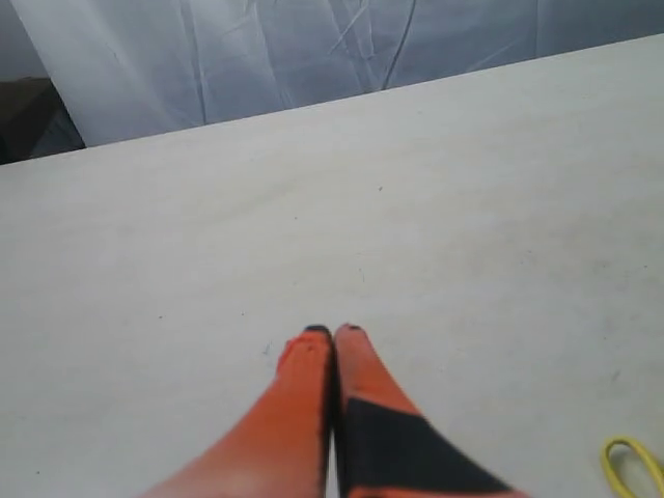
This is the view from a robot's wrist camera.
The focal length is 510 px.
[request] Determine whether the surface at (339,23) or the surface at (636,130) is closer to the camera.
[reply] The surface at (636,130).
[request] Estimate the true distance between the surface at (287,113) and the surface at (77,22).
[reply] 12.5 inches.
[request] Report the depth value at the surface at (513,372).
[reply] 11.6 inches.
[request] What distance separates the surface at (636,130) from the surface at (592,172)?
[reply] 3.5 inches.
